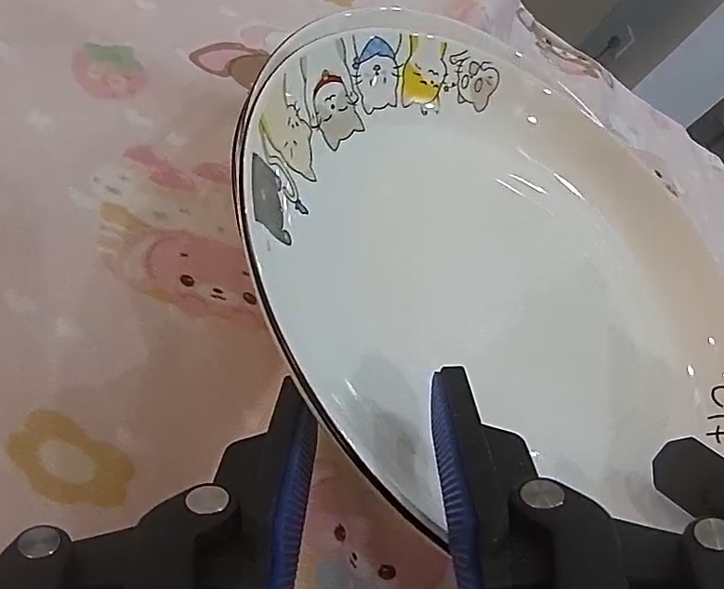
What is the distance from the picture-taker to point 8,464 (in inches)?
5.20

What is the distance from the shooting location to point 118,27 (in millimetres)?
210

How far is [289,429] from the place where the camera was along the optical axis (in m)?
0.095

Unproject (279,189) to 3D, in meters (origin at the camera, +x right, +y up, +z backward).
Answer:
(-0.020, 0.025, -0.134)

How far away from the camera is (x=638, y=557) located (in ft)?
0.221

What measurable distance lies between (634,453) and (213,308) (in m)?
0.149

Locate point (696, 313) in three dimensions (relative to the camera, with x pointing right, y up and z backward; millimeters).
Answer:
(138, -10, -209)

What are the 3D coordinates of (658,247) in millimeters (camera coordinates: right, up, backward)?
(128, 18, -222)

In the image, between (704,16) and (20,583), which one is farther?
(704,16)

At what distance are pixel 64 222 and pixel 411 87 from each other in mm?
128

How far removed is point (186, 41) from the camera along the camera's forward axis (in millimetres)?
223

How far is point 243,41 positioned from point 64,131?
9.7 cm

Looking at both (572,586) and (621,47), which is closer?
(572,586)

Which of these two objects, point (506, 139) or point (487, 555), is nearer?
point (487, 555)

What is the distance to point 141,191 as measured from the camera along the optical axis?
186mm

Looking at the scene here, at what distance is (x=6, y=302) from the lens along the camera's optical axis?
15.0cm

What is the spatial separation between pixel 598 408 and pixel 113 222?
6.87 inches

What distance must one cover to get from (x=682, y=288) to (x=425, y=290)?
0.406ft

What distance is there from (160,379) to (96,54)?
0.443ft

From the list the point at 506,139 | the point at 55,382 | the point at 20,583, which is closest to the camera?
the point at 20,583

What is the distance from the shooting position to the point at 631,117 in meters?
0.379

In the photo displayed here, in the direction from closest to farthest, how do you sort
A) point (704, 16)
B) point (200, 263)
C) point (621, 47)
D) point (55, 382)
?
point (55, 382) → point (200, 263) → point (704, 16) → point (621, 47)

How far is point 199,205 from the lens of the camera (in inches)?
7.62
